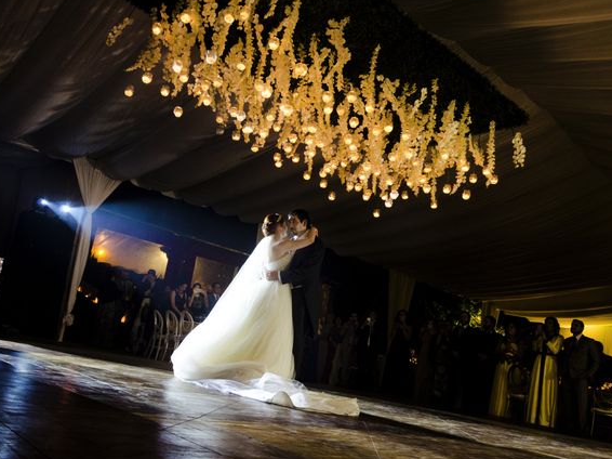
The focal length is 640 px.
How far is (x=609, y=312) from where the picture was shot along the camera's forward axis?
14746 millimetres

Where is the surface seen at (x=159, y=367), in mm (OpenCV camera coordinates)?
(-1441, 1356, 6254)

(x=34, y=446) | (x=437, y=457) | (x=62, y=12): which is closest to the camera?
(x=34, y=446)

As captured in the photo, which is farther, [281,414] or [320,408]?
[320,408]

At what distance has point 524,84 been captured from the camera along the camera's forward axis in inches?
232

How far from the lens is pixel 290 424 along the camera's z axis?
111 inches

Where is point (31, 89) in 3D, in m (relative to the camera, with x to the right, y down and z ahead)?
(-3.10, -1.58, 7.16)

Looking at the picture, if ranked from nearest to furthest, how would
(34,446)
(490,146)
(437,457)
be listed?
(34,446)
(437,457)
(490,146)

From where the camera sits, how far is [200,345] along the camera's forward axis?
4.89 meters

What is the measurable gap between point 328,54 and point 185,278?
7654 mm

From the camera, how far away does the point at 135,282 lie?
39.6ft

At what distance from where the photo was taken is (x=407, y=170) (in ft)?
26.0

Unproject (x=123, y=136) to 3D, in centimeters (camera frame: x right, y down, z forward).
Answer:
(-242, -123, 845)

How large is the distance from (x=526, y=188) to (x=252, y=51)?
4694mm

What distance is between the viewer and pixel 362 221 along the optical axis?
1113 centimetres

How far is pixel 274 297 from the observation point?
200 inches

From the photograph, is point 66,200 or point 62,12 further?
point 66,200

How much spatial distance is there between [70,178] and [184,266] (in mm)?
2820

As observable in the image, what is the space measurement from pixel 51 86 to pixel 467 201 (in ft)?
19.4

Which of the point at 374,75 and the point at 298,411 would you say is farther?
the point at 374,75

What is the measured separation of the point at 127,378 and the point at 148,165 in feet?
18.2

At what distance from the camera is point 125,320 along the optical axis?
10726mm

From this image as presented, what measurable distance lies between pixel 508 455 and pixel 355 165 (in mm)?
6611
